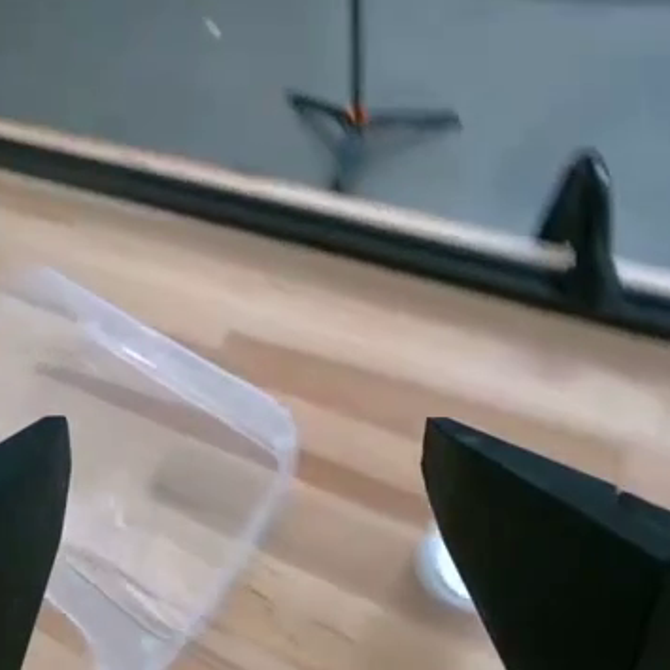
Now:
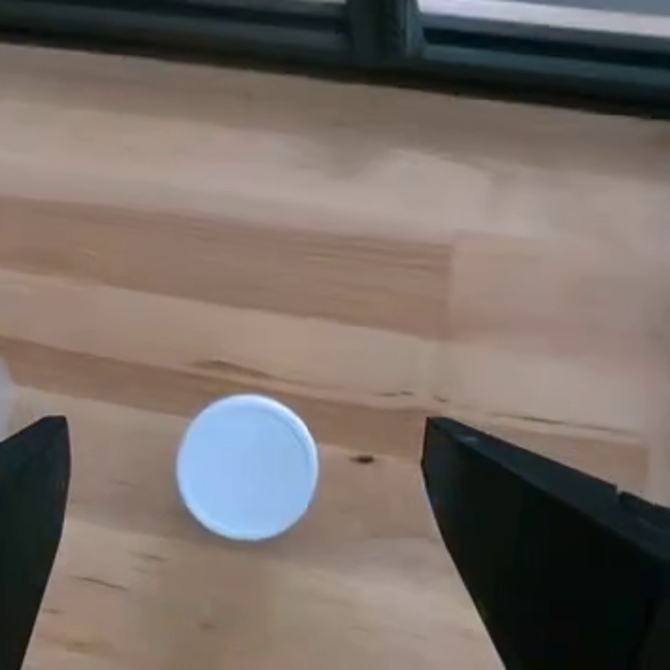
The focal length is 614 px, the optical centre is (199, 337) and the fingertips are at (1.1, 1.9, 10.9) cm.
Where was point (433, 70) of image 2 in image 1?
[623, 321]
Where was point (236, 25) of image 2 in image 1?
[482, 269]
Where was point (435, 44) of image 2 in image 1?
[629, 305]
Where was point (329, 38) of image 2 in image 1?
[548, 289]
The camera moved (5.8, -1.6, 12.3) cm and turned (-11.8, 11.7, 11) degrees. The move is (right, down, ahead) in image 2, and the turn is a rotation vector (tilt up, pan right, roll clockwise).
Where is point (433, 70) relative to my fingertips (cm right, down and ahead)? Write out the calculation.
In image 1: (623, 321)
Lens distortion: small
Without the rotation = (623, 321) rotated by (11.8, -11.7, -11) degrees = (450, 137)
Parallax in y = 137 - 70 = 67 px
Pixels from centre = 137 - 337 = -200 px
Depth = (focal length · move down - pixels from centre · move ahead) / parallax = (614 · (-1.6) - (-200) · 12.3) / 67 = (-982.4 - (-2460)) / 67 = 1477.6 / 67 = 22.1 cm
Right of the camera = (x - centre x) · depth / focal length = (433 - 199) · 22.1 / 614 = 8.4 cm
Down from the camera = (y - centre y) · depth / focal length = (70 - 337) · 22.1 / 614 = -9.6 cm
Offset = (right, down, depth) - fingertips = (8.4, -9.6, 22.1) - (1.1, 1.9, 10.9) = (7.3, -11.5, 11.2) cm
Would closing now pinch that exact spot? no
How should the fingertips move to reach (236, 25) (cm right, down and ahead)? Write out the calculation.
In image 1: (482, 269)
Lens distortion: small
Without the rotation = (482, 269) rotated by (11.8, -11.7, -11) degrees = (323, 105)
Parallax in x = 323 - 236 = 87 px
Pixels from centre = 323 - 199 = 124 px
Depth = (focal length · move right - pixels from centre · move ahead) / parallax = (614 · 5.8 - 124 · 12.3) / 87 = (3561.2 - 1525.2) / 87 = 2036 / 87 = 23.4 cm
Right of the camera = (x - centre x) · depth / focal length = (236 - 199) · 23.4 / 614 = 1.4 cm
Down from the camera = (y - centre y) · depth / focal length = (25 - 337) · 23.4 / 614 = -11.9 cm
Offset = (right, down, depth) - fingertips = (1.4, -11.9, 23.4) - (1.1, 1.9, 10.9) = (0.3, -13.8, 12.5) cm
Would closing now pinch that exact spot? no
